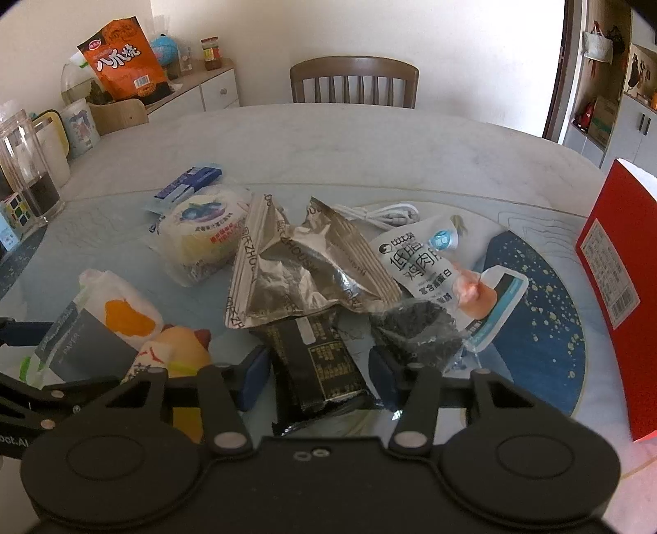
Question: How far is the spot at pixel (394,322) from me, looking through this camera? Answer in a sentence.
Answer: The spot at pixel (394,322) lies at roughly 14.0 centimetres from the camera.

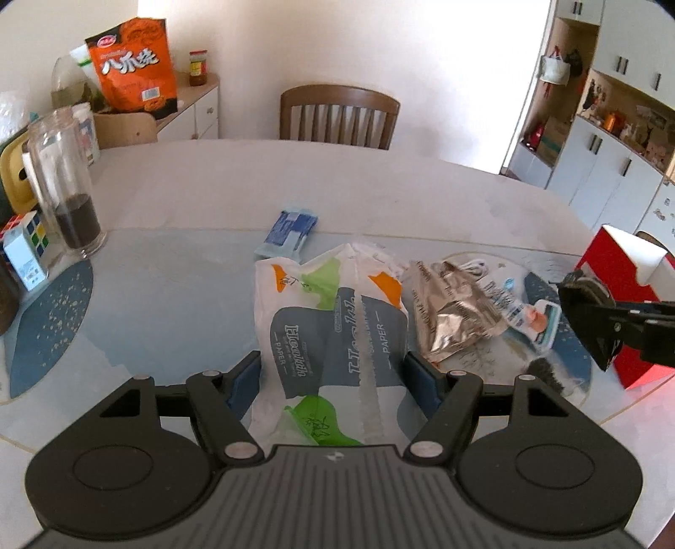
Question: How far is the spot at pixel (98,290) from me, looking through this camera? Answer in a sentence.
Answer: The spot at pixel (98,290) lies at roughly 26.7 centimetres from the camera.

